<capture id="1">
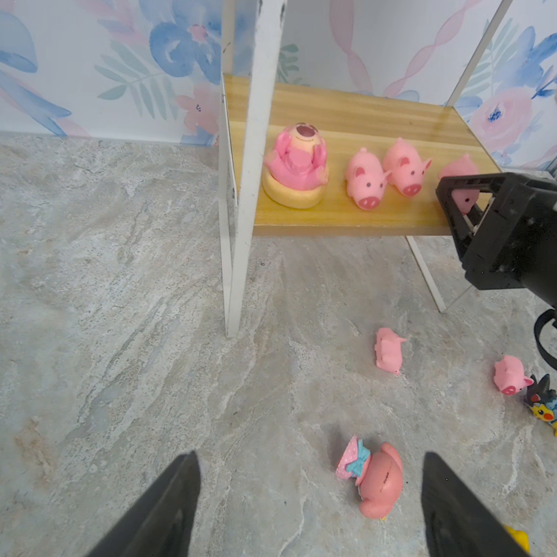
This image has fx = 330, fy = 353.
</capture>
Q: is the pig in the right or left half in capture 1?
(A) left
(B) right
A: B
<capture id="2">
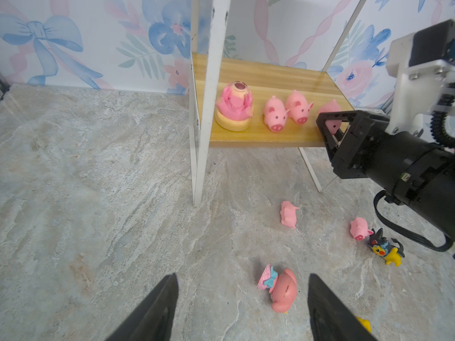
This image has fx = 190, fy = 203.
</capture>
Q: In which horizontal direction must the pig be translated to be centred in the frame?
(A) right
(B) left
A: B
